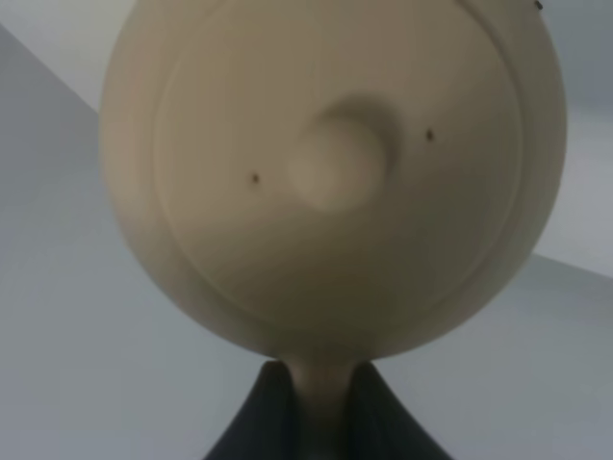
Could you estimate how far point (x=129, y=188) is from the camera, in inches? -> 4.2 in
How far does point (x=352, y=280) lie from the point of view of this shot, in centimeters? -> 10.8 cm
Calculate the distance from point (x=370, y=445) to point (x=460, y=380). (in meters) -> 0.298 m
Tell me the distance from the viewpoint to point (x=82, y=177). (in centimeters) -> 45.5 cm
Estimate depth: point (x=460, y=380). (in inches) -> 14.5 in
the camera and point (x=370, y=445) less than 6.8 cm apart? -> no
